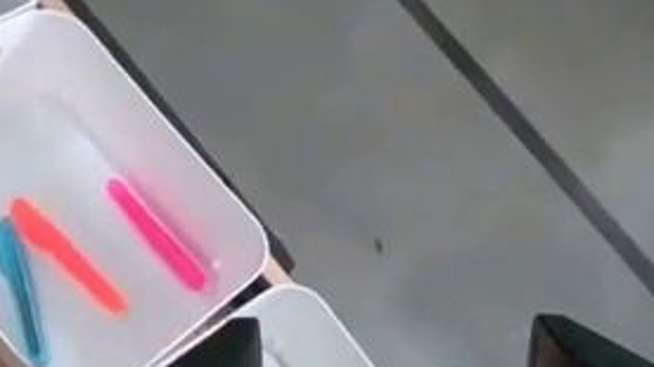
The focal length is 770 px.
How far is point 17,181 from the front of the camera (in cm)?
45.7

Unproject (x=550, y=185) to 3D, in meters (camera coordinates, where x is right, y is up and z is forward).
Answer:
(0.548, -0.008, 1.880)

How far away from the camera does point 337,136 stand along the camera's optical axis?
1688mm

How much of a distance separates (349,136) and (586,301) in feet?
2.177

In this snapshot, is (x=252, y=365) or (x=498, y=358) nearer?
(x=252, y=365)

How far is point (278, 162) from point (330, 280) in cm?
27.2

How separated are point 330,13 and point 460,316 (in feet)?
2.577

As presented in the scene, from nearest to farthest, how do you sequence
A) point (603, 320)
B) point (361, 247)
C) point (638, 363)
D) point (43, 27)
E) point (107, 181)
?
point (638, 363) < point (43, 27) < point (107, 181) < point (361, 247) < point (603, 320)

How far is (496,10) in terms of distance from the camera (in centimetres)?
211.9

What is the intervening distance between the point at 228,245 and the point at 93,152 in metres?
0.112

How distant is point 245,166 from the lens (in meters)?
1.553

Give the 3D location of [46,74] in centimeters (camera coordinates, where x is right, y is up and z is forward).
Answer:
(-16.9, 6.5, 46.5)

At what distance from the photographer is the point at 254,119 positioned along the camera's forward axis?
63.80 inches

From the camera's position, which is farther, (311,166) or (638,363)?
(311,166)

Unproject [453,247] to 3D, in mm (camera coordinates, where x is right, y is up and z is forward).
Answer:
(276, -141, 1668)

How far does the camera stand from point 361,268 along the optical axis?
154.5 cm

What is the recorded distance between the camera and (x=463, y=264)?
165.8 centimetres

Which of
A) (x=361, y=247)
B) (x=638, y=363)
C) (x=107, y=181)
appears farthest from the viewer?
(x=361, y=247)

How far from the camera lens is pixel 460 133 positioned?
6.046ft

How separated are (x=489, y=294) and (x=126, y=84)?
1.328m

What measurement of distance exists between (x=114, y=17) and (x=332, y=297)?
2.397ft

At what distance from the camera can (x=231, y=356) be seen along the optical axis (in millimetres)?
91

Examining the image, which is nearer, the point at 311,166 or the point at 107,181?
the point at 107,181
